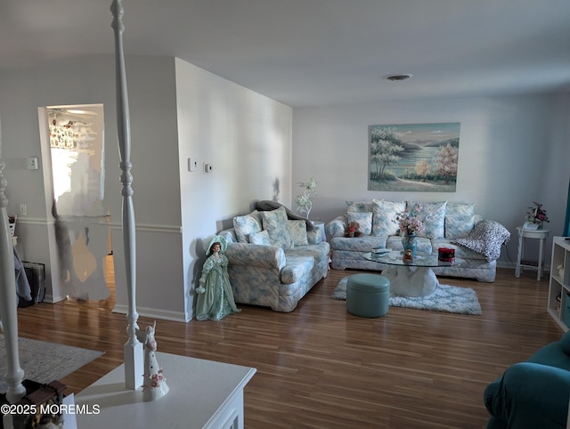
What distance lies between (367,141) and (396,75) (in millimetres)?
2089

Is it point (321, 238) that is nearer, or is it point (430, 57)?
point (430, 57)

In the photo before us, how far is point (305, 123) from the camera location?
659 centimetres

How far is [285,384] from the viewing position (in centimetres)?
269

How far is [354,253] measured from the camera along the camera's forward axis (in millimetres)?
5523

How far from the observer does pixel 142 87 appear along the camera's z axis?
3.65 meters

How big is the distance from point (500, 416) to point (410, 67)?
316 cm

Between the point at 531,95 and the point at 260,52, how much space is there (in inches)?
165

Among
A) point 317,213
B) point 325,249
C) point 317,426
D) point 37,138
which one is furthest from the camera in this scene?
point 317,213

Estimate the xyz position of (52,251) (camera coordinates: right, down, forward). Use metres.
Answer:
(-2.55, 0.41, 4.34)

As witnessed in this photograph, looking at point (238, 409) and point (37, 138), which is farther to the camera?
point (37, 138)

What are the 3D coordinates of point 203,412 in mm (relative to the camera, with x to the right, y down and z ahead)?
(-258, 628, 1252)

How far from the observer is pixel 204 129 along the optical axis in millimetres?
4008

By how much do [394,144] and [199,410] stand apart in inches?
217

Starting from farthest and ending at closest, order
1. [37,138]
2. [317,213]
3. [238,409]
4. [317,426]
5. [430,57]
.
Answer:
[317,213], [37,138], [430,57], [317,426], [238,409]

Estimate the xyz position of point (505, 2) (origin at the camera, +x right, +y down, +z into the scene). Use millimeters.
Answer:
(1297, -1250, 2326)

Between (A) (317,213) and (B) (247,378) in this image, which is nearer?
(B) (247,378)

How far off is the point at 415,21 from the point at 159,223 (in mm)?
2725

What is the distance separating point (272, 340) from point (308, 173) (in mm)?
3798

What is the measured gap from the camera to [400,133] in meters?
6.06

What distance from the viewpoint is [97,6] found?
2.35 m

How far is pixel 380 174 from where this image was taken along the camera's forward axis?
6.25 m

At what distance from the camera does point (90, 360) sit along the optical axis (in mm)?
3039
